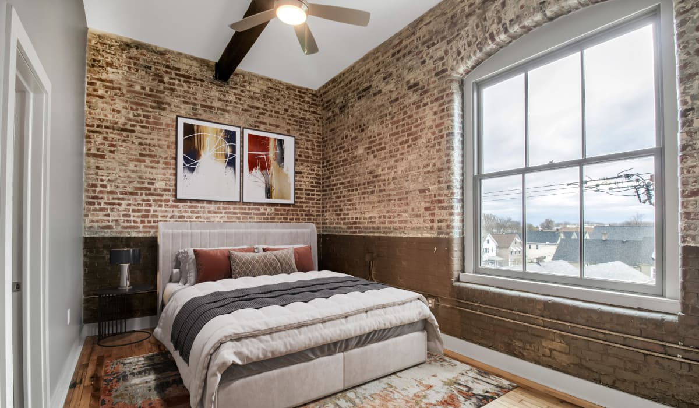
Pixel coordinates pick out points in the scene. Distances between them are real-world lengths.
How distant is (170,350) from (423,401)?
7.42ft

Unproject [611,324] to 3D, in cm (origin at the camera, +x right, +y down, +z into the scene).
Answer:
(194, 90, 258)

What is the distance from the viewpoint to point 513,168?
3541mm

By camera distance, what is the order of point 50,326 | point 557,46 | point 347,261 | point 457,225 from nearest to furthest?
point 50,326, point 557,46, point 457,225, point 347,261

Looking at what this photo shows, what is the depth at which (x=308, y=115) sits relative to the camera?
604 cm

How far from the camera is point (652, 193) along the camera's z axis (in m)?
2.58

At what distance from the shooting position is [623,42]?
278cm

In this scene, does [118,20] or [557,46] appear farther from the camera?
[118,20]

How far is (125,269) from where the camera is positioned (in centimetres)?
412

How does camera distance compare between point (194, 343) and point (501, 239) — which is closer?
point (194, 343)

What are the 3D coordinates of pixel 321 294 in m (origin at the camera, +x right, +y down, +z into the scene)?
(-0.27, 0.85, 3.28)

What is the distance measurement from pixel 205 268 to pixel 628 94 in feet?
14.5

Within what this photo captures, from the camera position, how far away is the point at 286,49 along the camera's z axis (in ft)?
16.0

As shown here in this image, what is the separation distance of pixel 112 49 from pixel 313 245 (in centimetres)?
378

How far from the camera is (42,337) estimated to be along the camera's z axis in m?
2.08

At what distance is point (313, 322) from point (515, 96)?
2965 mm

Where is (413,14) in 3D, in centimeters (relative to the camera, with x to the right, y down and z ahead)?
(77, -226, 414)

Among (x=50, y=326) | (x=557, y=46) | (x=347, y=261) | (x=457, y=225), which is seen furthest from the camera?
(x=347, y=261)

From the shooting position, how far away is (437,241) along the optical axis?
394cm

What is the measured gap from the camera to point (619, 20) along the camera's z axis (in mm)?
2734

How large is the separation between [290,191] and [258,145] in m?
0.89

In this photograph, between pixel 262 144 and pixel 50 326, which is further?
pixel 262 144

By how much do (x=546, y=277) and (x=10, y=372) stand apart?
11.9ft
